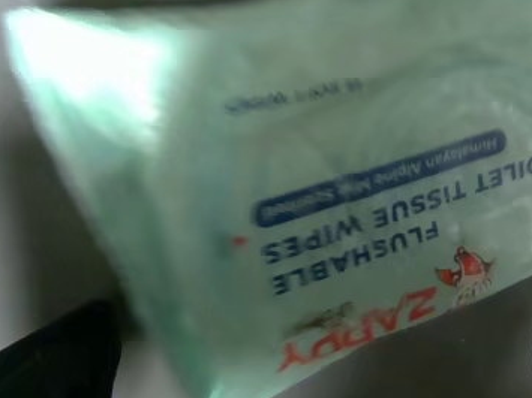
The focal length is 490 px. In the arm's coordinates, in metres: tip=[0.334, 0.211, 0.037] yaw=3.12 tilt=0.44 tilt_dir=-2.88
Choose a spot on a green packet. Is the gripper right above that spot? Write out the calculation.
Green packet: at (352, 145)
Spot straight below the gripper: (319, 328)
Offset right in the image ≈ 0.007 m
Offset up in the image ≈ 0.035 m
Image right, in the arm's axes = (cos(yaw), sin(yaw)) = (cos(3.12), sin(3.12)) = (-1.000, 0.022)
Image up, in the arm's axes = (-sin(yaw), cos(yaw)) = (-0.022, -1.000)
Move = offset right · image right + offset up · image up = 0.007 · (-1.000, 0.022) + 0.035 · (-0.022, -1.000) = (-0.008, -0.035) m
Goal = tip + move = (0.334, 0.211) + (-0.008, -0.035) = (0.326, 0.176) m
Distance to move = √((-0.008)² + (-0.035)²) = 0.036 m
Lined up (within 0.02 m)? 0.036 ≥ 0.02, so no
